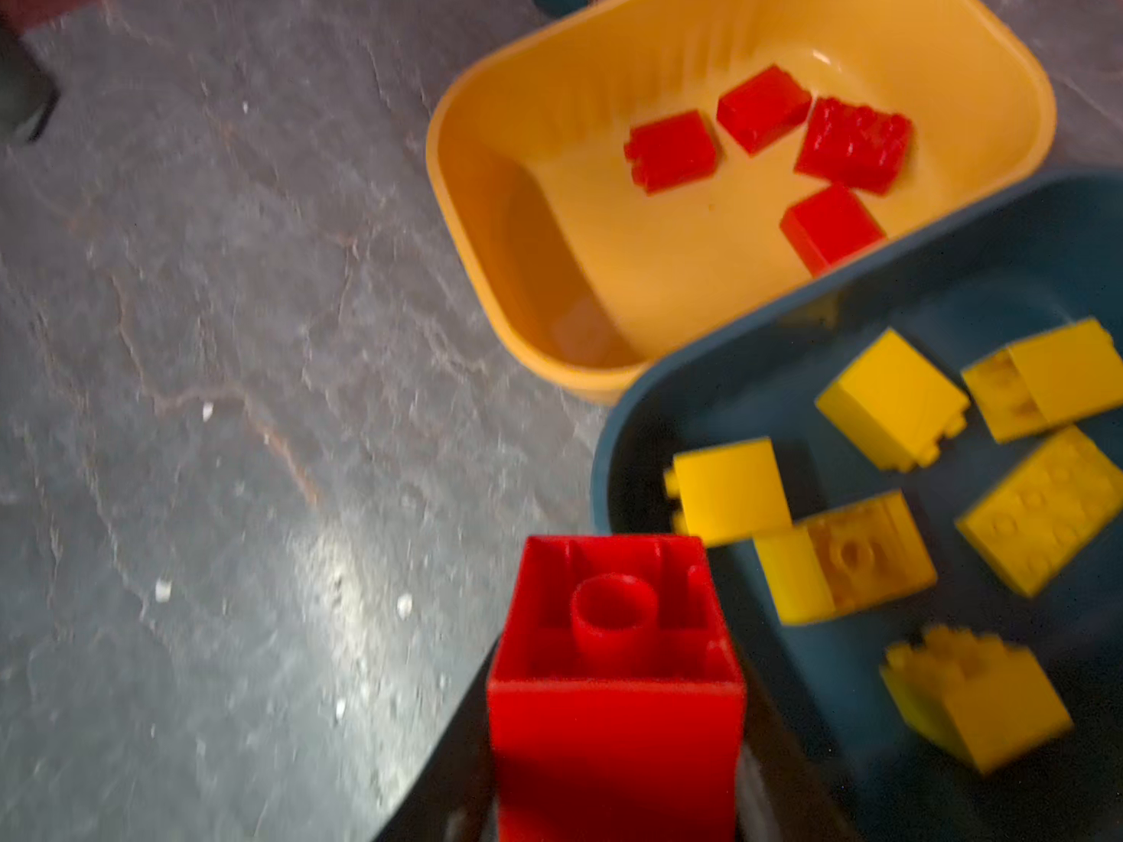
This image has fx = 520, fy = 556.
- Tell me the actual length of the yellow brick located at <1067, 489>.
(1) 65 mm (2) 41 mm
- 1
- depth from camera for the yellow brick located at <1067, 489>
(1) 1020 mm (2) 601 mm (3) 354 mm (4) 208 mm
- 4
